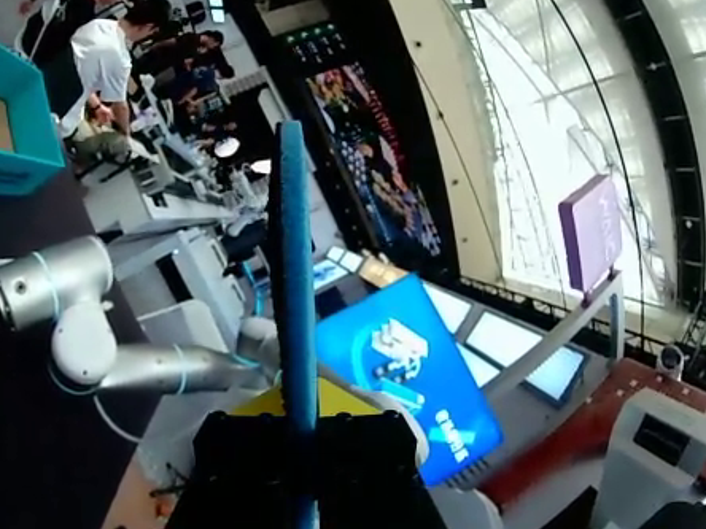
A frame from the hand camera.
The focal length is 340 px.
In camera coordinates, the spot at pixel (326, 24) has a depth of 234.3 inches.
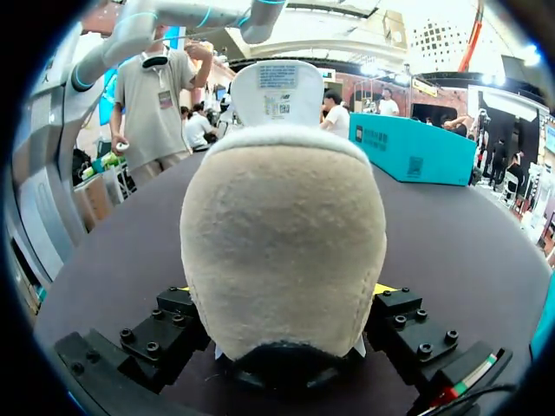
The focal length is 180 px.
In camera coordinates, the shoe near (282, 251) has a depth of 1.9 inches.
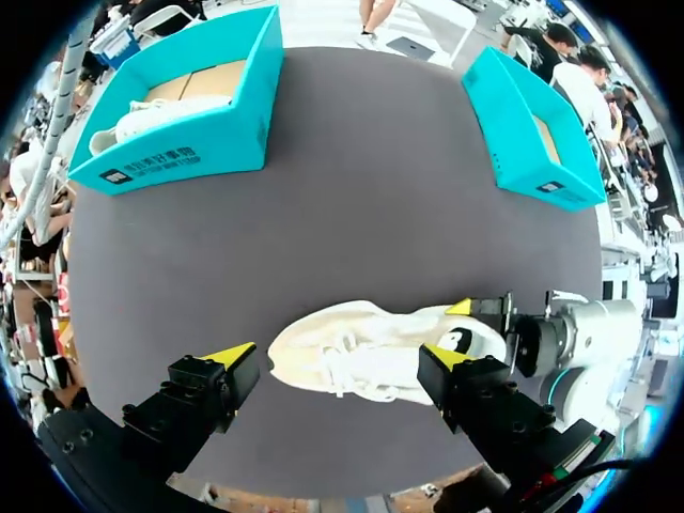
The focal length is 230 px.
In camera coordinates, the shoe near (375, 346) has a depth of 8.3 inches.
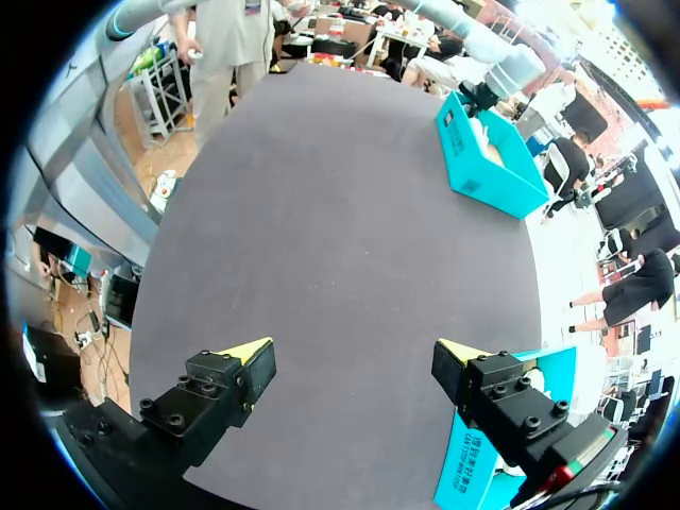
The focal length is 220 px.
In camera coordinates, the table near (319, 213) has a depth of 16.3 inches.
